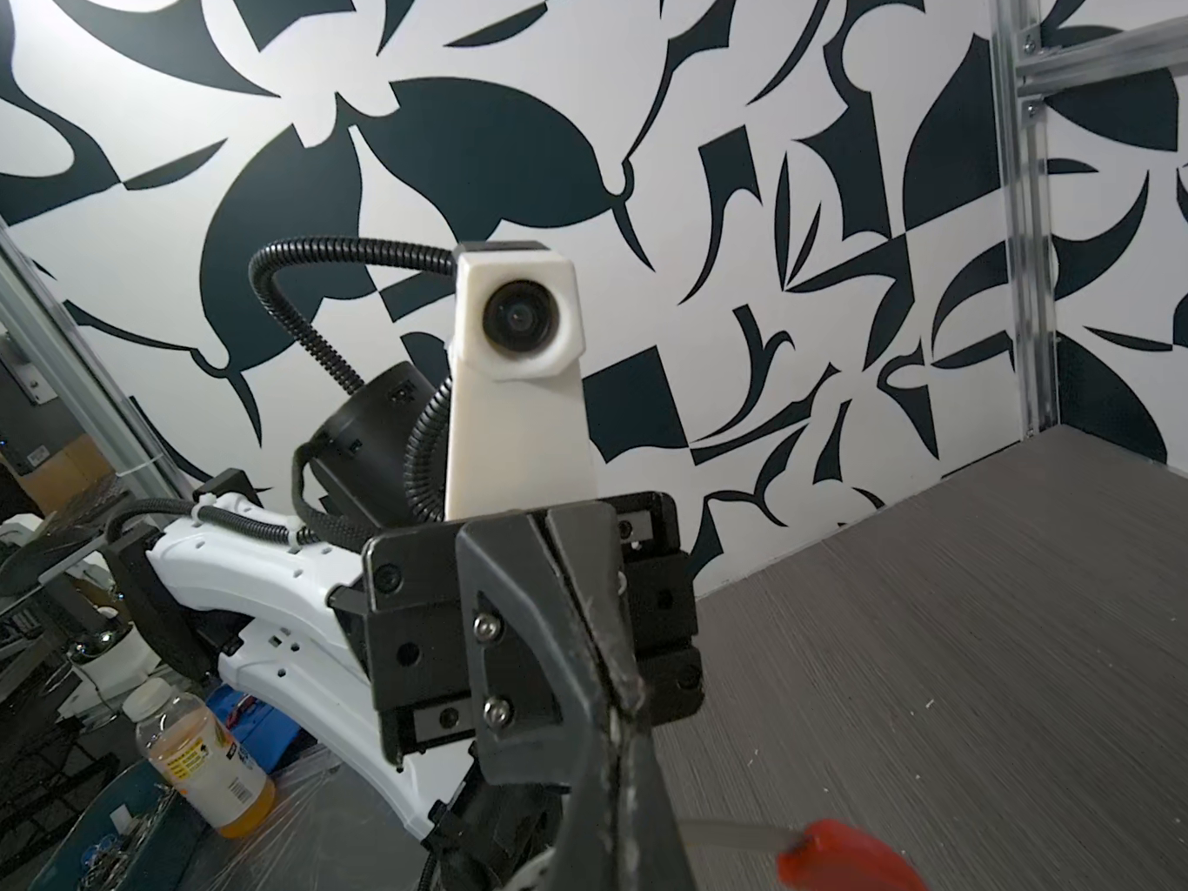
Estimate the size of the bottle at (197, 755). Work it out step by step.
Real span ≈ 20.1 cm
Endpoints: (136, 689), (260, 822)
Span in pixels = √((260 - 136)² + (822 - 689)²) = 182 px
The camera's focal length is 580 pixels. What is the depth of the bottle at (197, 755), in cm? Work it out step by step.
Depth = focal length × real span / span in pixels = 580 × 20.1 / 182 = 64.1 cm
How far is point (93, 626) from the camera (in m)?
1.045
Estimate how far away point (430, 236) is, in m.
0.609
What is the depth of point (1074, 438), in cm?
73.3
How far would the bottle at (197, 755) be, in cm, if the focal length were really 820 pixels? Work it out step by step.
Depth = focal length × real span / span in pixels = 820 × 20.1 / 182 = 90.6 cm
